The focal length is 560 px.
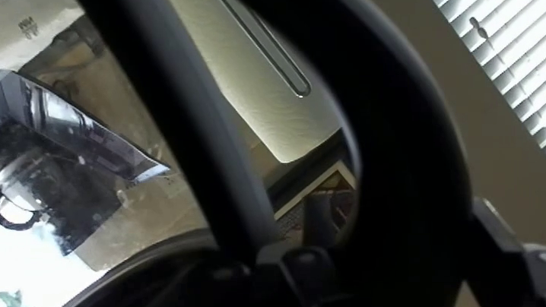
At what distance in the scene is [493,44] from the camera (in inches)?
54.09

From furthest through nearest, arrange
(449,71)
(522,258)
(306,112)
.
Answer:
(449,71), (306,112), (522,258)

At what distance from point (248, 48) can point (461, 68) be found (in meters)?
0.96

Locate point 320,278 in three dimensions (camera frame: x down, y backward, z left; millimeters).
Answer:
(26, -117, -10)

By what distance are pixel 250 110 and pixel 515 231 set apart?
3.811 feet

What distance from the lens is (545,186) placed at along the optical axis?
4.706 feet

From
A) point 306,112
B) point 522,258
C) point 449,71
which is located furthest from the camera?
point 449,71

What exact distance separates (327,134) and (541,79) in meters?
1.10

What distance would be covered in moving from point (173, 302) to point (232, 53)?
42.6 centimetres

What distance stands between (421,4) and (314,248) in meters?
1.26

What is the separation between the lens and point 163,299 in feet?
0.36

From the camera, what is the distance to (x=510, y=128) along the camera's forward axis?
4.545 feet

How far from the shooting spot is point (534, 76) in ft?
4.60

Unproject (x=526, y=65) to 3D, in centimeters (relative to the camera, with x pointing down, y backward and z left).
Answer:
(-22.1, -139.4, -64.0)

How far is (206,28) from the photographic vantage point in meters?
0.52

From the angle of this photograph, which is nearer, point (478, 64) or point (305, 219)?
point (305, 219)

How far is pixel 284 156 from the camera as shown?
545 millimetres

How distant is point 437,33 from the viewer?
51.54 inches

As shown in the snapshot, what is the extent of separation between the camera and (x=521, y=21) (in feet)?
4.49

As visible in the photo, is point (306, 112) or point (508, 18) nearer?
point (306, 112)

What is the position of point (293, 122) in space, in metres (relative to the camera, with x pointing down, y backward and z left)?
(-0.028, -0.520, -0.020)

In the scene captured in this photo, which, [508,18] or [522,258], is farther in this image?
[508,18]

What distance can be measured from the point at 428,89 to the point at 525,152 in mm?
1419
